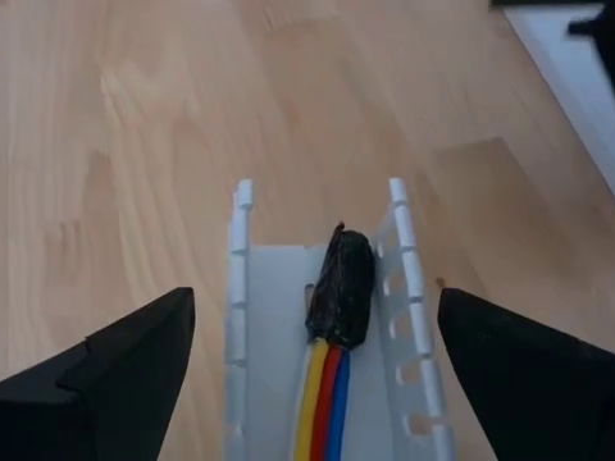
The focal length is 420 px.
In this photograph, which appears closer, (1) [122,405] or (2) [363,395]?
(1) [122,405]

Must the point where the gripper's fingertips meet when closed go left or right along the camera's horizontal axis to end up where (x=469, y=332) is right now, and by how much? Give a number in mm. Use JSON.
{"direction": "right", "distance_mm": 32}

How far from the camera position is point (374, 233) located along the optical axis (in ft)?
0.530

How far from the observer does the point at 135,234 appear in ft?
0.529

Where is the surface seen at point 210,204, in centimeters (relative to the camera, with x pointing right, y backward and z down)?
(-4.0, -16.9, -1.1)

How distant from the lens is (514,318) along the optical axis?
88mm

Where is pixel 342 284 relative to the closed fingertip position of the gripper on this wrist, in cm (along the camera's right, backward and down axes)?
(0.7, -2.8, -0.2)

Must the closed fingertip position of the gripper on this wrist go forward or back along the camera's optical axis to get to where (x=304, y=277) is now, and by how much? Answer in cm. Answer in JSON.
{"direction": "forward", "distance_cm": 4.7}

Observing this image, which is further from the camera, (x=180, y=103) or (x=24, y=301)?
(x=180, y=103)

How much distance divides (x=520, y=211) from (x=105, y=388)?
168 mm

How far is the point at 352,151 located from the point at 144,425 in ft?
0.461

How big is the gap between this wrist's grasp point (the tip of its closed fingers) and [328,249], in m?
0.040

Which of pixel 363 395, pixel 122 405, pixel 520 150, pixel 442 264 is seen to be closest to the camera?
pixel 122 405

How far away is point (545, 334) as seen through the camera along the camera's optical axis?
0.079 metres

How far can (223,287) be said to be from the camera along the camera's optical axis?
0.154 m

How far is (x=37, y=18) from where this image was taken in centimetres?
21.5

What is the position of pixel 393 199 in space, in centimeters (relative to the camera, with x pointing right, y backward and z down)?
(2.5, -12.1, -0.9)

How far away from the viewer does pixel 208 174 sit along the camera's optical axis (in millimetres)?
176

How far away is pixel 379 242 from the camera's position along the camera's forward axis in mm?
149

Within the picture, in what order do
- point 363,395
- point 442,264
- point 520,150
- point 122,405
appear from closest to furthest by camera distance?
point 122,405
point 363,395
point 442,264
point 520,150

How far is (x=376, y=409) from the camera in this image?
13.7cm

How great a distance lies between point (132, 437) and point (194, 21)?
0.696 ft

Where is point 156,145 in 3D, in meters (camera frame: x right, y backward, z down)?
(-0.067, -0.181, -0.038)

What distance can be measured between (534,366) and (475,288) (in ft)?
0.286

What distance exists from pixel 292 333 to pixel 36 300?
0.313ft
